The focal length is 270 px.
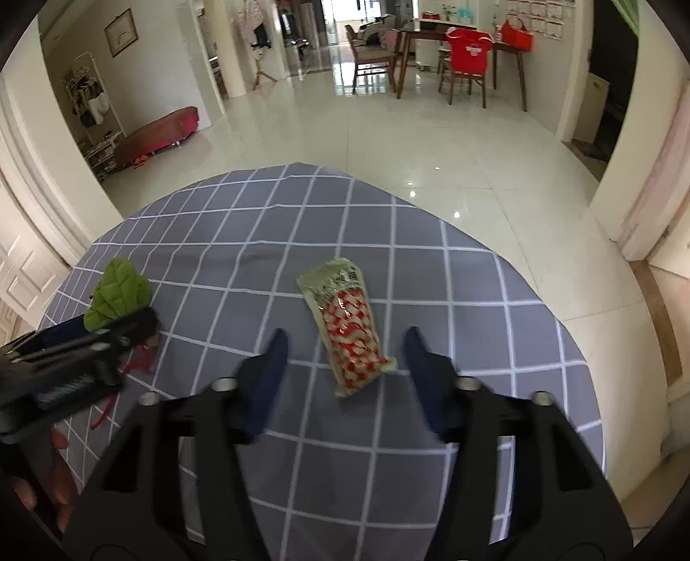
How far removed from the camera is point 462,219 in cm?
114.0

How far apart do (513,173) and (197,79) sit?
304.3cm

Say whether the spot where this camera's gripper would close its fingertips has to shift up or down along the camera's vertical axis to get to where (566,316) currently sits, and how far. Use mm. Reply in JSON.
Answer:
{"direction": "down", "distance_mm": 159}

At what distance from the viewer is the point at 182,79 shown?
6.183 feet

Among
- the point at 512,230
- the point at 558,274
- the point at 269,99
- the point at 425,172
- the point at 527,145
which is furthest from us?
the point at 269,99

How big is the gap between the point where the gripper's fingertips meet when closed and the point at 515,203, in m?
1.433

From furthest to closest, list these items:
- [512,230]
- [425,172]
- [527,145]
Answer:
[527,145] > [425,172] > [512,230]

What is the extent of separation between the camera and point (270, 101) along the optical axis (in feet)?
8.594

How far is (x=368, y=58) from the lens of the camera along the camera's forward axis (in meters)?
2.071

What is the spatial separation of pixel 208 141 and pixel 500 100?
315.8 centimetres

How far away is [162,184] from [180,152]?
607mm

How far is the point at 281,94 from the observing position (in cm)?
274.0

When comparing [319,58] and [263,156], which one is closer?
[263,156]

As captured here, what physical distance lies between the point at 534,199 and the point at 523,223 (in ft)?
0.900

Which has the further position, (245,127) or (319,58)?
(319,58)

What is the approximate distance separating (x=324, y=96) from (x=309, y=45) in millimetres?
2434

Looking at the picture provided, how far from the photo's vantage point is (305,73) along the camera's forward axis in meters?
3.392

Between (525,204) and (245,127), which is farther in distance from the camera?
(245,127)

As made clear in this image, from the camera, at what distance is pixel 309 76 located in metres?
3.247

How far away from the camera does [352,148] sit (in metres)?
1.615

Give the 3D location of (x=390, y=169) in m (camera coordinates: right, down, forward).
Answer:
(0.246, -0.551, 1.424)

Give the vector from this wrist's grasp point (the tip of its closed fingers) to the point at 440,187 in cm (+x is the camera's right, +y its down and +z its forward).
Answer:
(49.2, -45.7, 116.8)

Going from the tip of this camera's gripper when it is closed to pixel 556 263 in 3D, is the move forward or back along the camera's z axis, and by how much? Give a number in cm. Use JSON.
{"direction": "forward", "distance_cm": 80.6}

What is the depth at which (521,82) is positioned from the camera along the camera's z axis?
1839 mm

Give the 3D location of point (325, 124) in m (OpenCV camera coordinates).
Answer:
(-0.170, -1.155, 1.934)

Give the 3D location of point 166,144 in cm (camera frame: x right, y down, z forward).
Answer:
(-193.3, -131.2, 215.6)

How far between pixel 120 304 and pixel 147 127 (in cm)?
329.3
